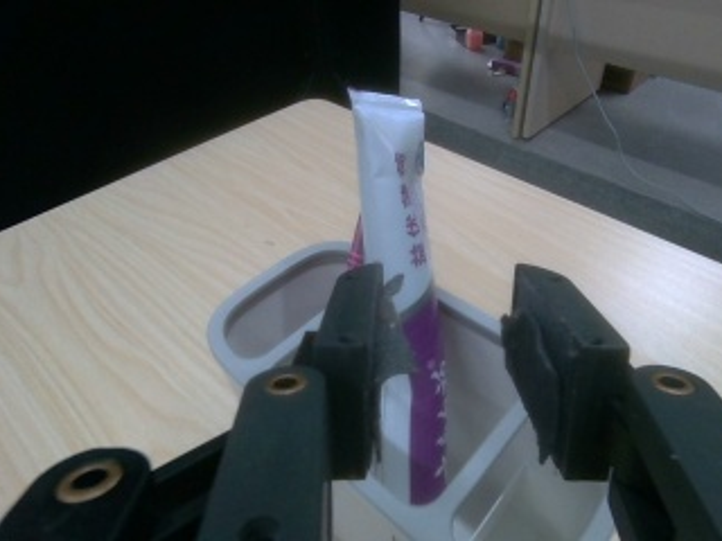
How far does the tube seen at (400, 226) sit from the point at (190, 134)?
Options: 368 mm | 788 mm
788 mm
Now find how far the point at (75, 440) is from the point at (427, 316).
Options: 155 mm | 233 mm
233 mm
Where along the depth axis is the point at (558, 46), counting from the camera?
Options: 1494 mm | 153 mm | 698 mm | 326 mm
1494 mm
